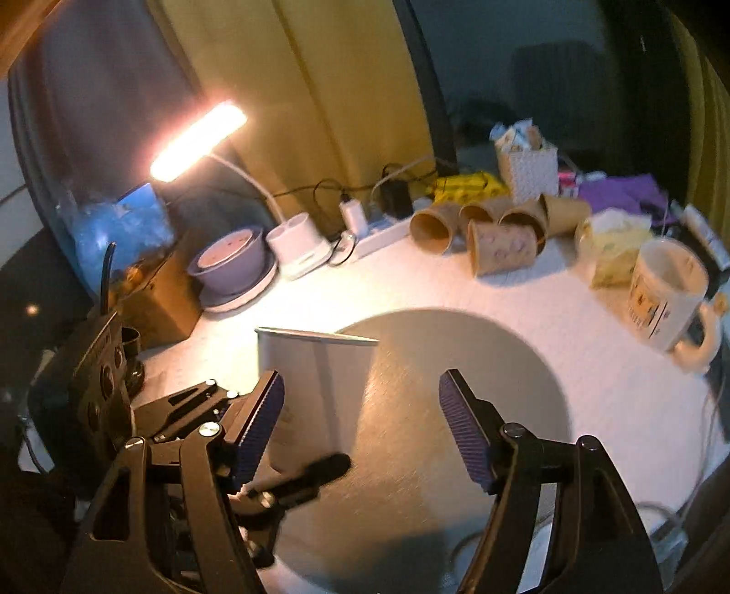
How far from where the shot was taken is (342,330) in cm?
35.7

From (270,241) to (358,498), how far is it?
1.447ft

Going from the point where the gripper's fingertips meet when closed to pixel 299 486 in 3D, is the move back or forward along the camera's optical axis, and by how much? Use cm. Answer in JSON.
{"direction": "back", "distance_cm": 1.8}

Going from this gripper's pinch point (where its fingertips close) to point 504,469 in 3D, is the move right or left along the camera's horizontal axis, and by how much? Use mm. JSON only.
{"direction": "right", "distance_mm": 39}

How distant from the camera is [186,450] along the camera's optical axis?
0.062m

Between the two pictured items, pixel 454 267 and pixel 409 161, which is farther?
pixel 409 161

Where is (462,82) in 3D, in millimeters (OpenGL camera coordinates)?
(214, 456, -435)

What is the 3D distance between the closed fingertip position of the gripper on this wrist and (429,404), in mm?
142

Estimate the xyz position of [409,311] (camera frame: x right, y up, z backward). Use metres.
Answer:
(0.059, -0.015, -0.345)

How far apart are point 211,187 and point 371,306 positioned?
41.6cm

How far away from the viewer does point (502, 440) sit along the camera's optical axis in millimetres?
69

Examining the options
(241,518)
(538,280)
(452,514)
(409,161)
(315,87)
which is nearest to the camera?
(241,518)

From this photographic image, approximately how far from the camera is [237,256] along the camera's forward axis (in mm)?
436

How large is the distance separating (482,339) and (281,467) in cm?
23.0

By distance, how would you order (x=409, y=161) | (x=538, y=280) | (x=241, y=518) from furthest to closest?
(x=409, y=161) > (x=538, y=280) > (x=241, y=518)

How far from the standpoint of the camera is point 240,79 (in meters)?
0.327

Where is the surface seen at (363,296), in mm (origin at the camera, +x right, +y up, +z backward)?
(3, 4, -401)

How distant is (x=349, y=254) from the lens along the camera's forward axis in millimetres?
470

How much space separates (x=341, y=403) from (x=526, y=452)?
0.293 feet

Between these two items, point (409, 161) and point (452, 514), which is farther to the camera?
point (409, 161)

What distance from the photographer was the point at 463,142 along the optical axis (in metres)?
0.512

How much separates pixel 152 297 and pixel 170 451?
0.431m

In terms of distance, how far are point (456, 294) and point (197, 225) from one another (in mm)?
558

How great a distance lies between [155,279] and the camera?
38.3cm

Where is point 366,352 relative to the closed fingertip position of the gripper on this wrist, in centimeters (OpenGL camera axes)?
(0.1, 1.1, -0.4)

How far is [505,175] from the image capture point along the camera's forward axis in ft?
1.385

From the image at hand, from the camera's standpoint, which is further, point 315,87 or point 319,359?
point 315,87
